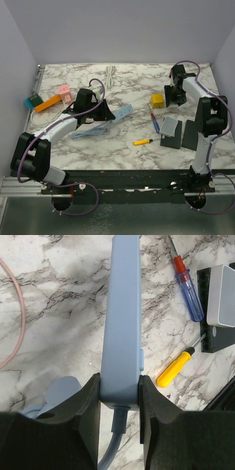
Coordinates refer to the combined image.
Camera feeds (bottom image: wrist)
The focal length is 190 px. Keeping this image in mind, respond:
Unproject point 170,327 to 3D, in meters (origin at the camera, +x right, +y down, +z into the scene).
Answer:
(0.091, -0.042, 0.325)

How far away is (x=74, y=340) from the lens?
0.23 metres

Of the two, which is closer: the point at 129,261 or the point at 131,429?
the point at 129,261

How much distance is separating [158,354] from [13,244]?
233 millimetres

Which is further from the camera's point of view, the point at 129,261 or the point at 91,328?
the point at 91,328

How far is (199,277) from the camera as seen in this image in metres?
0.35

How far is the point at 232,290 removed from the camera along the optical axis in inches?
13.34

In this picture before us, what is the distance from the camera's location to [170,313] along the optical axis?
0.32m

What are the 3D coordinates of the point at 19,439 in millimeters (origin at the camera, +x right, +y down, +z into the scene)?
(-23, 21, 46)

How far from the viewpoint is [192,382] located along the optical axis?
0.38 m

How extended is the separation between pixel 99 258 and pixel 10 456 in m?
0.24

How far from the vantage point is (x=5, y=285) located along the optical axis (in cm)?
19.3

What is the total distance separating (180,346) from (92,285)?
193 mm

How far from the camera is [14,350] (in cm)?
20.2

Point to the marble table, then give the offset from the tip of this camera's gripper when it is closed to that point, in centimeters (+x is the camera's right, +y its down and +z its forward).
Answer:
(46, 308), offset (-8.1, -6.9, 6.7)

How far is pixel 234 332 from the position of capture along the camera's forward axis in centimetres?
40.1

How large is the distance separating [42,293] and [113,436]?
165 millimetres

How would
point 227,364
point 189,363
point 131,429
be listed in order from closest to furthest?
1. point 131,429
2. point 189,363
3. point 227,364

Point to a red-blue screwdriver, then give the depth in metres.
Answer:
(186, 284), 0.314 metres
